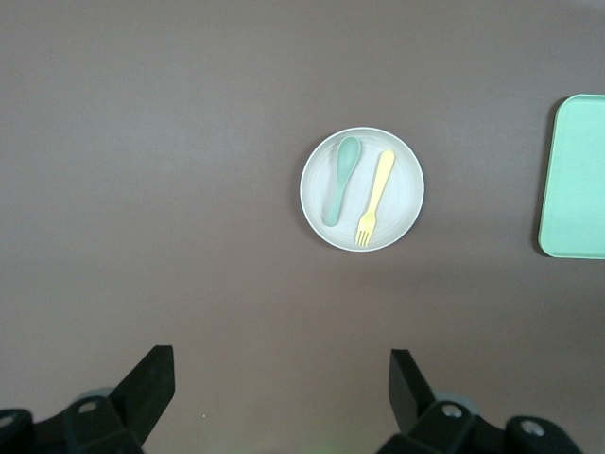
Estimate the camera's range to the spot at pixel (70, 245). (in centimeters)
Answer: It's 62.4 cm away.
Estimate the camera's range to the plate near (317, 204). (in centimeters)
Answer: It's 61.1 cm away.
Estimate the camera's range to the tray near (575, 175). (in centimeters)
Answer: It's 59.8 cm away.
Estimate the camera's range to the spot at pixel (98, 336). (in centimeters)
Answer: It's 64.9 cm away.
